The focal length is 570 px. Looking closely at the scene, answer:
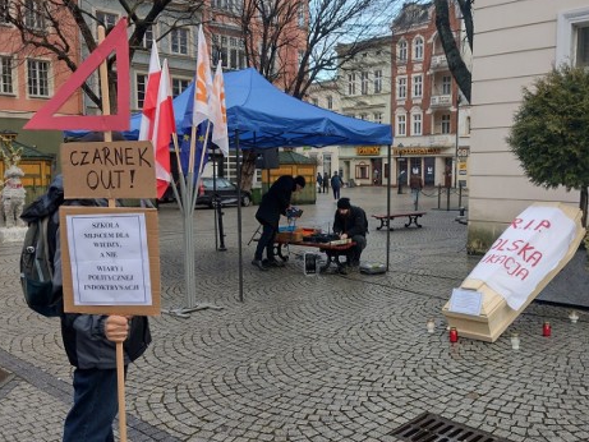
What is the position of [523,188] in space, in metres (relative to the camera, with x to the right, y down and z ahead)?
(3.97, -0.57, 9.73)

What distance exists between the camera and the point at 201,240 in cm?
1417

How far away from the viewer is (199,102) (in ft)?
22.1

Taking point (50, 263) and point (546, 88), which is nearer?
point (50, 263)

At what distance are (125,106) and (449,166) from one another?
52705mm

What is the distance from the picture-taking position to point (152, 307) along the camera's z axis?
2632mm

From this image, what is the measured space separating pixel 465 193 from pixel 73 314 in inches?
1459

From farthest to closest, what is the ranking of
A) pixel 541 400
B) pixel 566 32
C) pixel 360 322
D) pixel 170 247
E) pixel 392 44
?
pixel 392 44 → pixel 170 247 → pixel 566 32 → pixel 360 322 → pixel 541 400

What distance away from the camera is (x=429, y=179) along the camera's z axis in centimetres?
5471

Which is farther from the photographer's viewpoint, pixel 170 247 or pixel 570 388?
pixel 170 247

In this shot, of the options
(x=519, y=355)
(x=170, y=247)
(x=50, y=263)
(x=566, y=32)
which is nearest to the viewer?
(x=50, y=263)

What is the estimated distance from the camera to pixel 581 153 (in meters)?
6.30

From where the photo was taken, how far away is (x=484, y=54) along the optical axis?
400 inches

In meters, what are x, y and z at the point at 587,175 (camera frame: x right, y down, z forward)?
(3.38, -0.52, 6.44)

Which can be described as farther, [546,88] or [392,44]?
[392,44]

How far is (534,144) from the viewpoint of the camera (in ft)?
21.2

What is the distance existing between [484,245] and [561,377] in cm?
621

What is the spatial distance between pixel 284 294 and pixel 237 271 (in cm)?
198

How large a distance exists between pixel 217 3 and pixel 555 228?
2381 centimetres

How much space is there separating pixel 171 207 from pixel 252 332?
22.8 metres

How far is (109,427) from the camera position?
2.79 m

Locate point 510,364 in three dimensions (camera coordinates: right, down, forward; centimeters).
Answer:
(185, 123, 479)

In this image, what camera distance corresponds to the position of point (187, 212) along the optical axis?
23.7ft
